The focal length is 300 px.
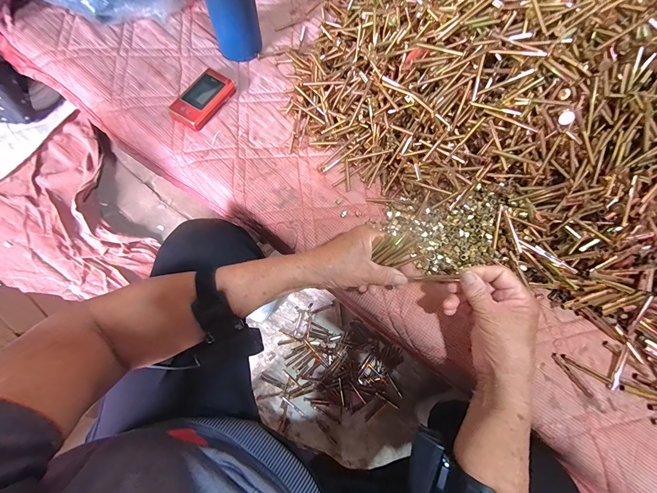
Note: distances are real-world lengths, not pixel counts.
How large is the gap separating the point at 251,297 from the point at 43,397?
179 mm

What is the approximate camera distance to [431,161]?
0.408 m

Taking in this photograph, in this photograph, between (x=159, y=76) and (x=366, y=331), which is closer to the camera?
(x=159, y=76)

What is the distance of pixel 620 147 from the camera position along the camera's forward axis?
0.365 metres

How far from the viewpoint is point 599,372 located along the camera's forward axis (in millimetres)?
373

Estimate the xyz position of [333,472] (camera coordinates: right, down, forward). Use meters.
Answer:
(0.008, 0.357, 0.467)

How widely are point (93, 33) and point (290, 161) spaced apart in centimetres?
40.9

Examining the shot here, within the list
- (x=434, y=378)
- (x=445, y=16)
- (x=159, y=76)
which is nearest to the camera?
(x=445, y=16)

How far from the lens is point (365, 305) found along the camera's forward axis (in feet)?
1.342

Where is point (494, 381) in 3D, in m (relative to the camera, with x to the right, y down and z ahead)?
(0.170, 0.139, 0.304)

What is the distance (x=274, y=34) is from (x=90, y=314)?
529 millimetres

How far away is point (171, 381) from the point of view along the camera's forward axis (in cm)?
36.7

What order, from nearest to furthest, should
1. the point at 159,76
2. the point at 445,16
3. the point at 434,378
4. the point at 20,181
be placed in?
1. the point at 445,16
2. the point at 159,76
3. the point at 434,378
4. the point at 20,181

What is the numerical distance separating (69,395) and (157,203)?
786 millimetres

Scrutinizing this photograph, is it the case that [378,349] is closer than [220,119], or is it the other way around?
[220,119]

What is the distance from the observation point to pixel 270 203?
1.415ft

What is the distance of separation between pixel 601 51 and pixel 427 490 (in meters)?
0.547

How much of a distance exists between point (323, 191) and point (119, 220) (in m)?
0.789

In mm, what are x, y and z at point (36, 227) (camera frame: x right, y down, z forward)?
(-852, -56, 863)

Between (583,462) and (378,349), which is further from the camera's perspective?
(378,349)

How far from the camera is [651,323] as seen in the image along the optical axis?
390 millimetres

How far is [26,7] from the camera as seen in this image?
0.501 meters

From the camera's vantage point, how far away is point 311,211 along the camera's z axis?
43.1cm
